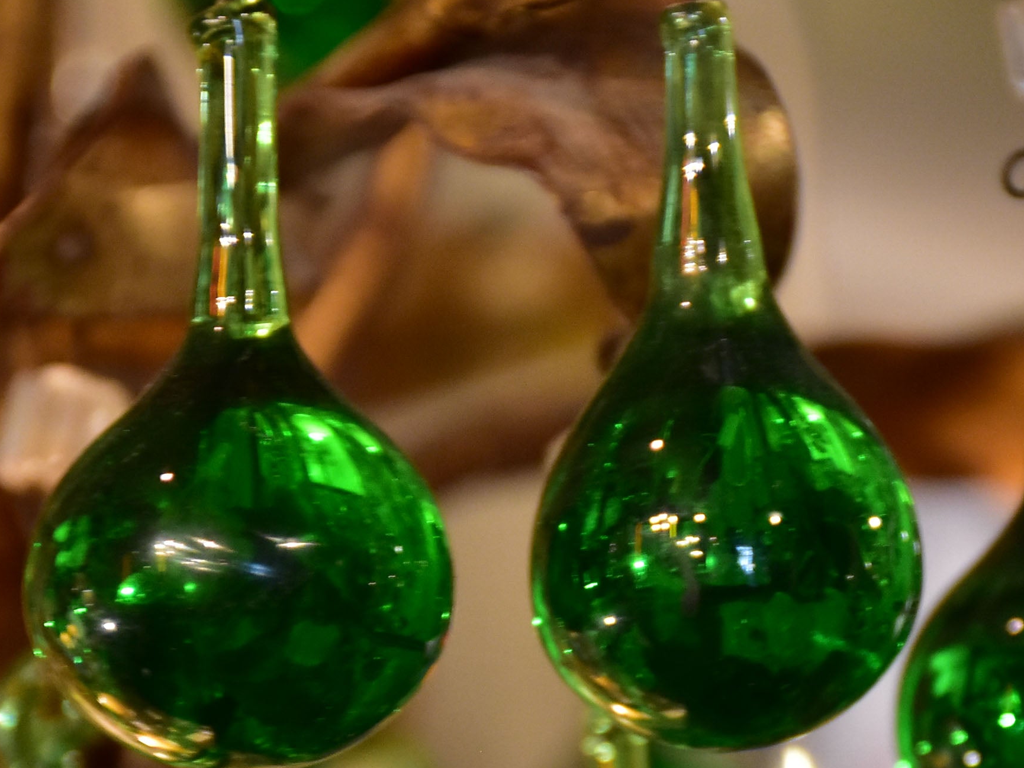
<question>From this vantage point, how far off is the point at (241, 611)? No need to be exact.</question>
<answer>approx. 30 centimetres</answer>
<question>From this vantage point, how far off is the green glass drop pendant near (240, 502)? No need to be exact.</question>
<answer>approx. 30 centimetres</answer>
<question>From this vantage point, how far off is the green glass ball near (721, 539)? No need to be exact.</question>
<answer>approx. 29 centimetres</answer>
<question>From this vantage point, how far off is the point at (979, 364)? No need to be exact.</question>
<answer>approx. 43 centimetres</answer>
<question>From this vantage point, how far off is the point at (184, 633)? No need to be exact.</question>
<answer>approx. 30 centimetres</answer>
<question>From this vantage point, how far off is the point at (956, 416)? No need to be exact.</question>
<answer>approx. 43 centimetres</answer>
